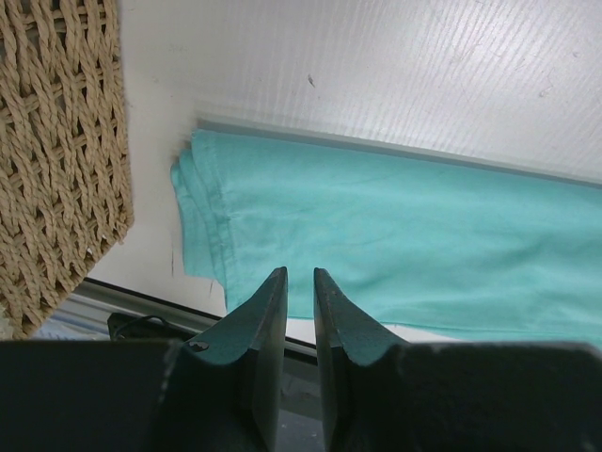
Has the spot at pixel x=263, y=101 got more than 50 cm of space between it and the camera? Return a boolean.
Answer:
False
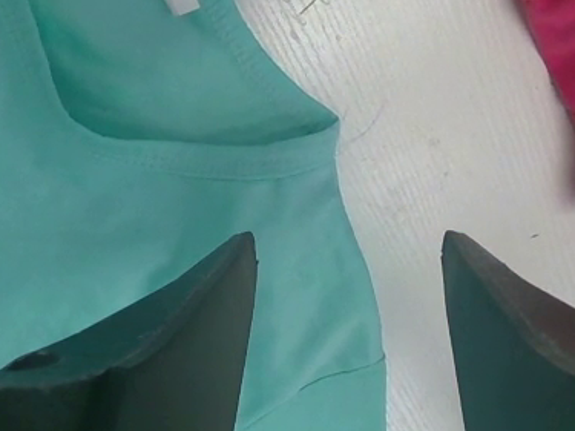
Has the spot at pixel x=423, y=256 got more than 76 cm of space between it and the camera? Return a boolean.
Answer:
False
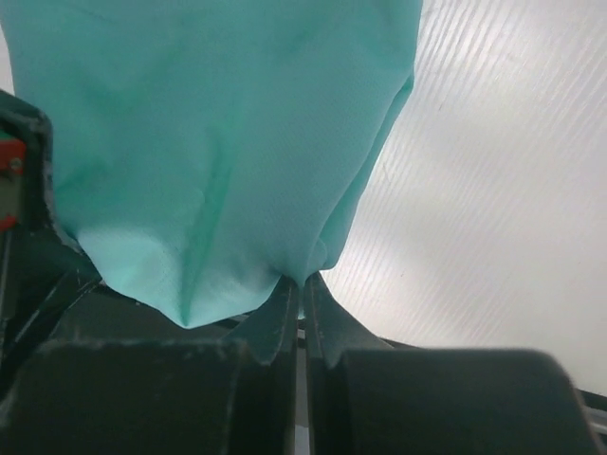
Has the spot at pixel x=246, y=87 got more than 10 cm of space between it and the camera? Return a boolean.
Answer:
True
